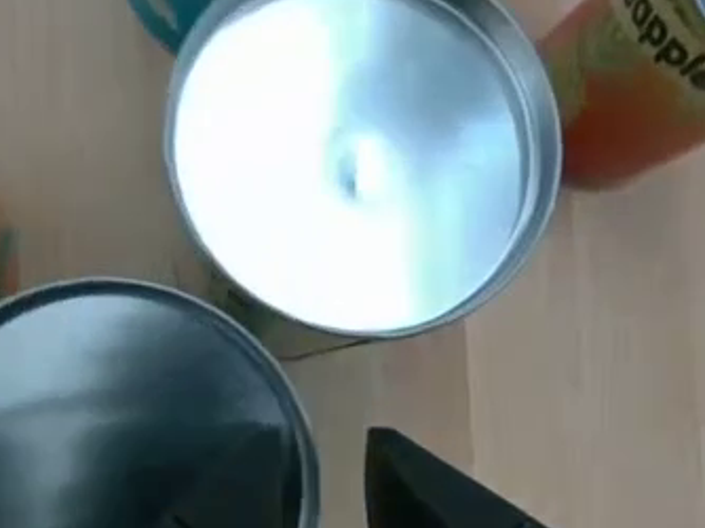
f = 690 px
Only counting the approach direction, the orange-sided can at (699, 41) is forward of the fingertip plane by 10.0 cm.
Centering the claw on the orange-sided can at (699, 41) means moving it 10.6 cm right and 6.6 cm up.
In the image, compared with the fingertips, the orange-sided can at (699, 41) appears higher.
